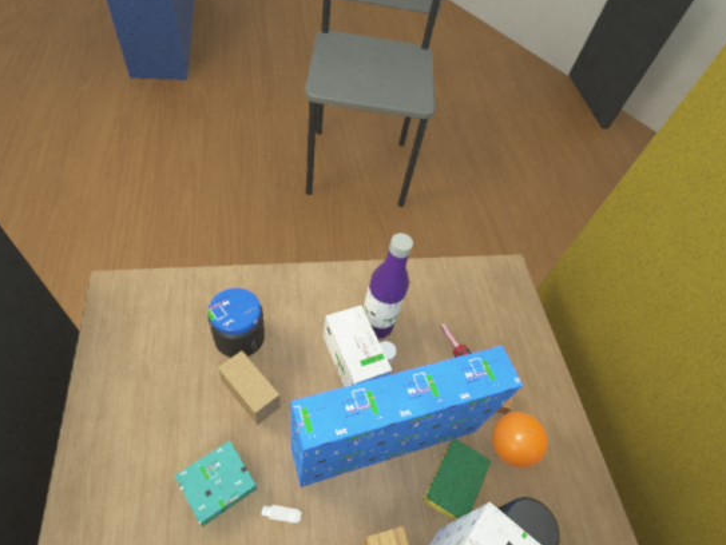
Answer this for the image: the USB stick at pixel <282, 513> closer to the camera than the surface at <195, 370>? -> Yes.
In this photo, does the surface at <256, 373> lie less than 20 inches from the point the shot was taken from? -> No.
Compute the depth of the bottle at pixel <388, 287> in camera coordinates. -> That's 28.0 inches.
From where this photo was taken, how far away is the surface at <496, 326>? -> Depth: 34.5 inches.
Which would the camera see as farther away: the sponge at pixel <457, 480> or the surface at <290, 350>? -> The surface at <290, 350> is further.
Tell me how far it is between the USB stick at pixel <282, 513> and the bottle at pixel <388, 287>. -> That's roughly 13.7 inches.
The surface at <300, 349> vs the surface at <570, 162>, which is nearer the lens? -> That's the surface at <300, 349>.
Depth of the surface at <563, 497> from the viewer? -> About 28.0 inches.
